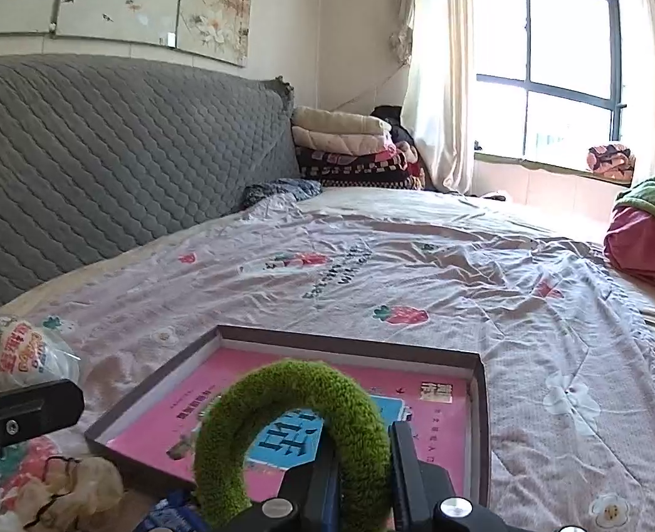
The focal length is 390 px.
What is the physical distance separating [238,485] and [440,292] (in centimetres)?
52.7

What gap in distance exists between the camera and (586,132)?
2.805 meters

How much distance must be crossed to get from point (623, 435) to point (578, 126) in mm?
3561

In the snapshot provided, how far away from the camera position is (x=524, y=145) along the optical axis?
10.062 feet

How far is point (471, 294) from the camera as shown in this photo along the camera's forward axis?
1.929ft

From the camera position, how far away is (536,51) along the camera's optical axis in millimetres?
2772

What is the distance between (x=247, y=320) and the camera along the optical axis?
517mm

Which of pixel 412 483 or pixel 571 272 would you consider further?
pixel 571 272

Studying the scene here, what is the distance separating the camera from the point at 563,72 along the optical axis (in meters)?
2.737

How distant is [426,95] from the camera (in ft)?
8.185

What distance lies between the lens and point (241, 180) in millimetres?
1489

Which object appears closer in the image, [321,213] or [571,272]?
[571,272]

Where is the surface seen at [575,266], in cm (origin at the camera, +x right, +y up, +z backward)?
(50.9, 1.9, -68.3)

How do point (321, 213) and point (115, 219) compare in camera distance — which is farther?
point (321, 213)

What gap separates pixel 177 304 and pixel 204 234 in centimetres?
41.7

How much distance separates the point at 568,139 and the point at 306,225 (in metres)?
3.102

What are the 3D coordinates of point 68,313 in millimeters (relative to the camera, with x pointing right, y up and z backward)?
(-436, -57, -536)

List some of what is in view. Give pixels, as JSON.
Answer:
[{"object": "green ring", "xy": [296, 447]}]
